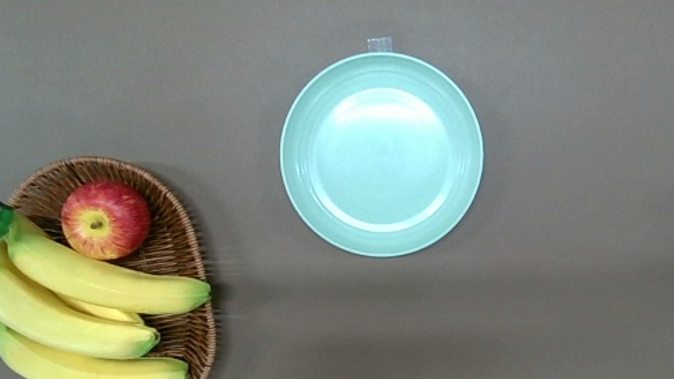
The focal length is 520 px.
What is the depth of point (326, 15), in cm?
51.3
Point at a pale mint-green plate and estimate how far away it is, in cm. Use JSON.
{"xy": [380, 140], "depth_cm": 52.4}
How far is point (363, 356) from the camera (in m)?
0.56
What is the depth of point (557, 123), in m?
0.52
